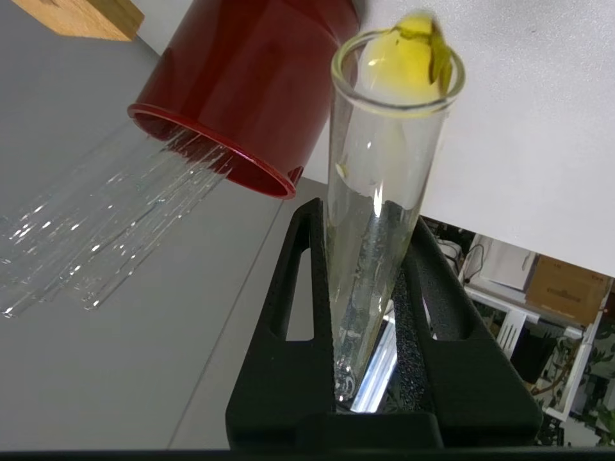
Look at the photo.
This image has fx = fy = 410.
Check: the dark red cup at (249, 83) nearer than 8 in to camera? Yep
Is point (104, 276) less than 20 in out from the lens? Yep
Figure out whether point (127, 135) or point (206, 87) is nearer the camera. Point (206, 87)
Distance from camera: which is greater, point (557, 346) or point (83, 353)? Point (557, 346)
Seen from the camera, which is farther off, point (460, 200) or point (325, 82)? Point (460, 200)
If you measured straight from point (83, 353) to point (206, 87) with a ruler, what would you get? 14 in
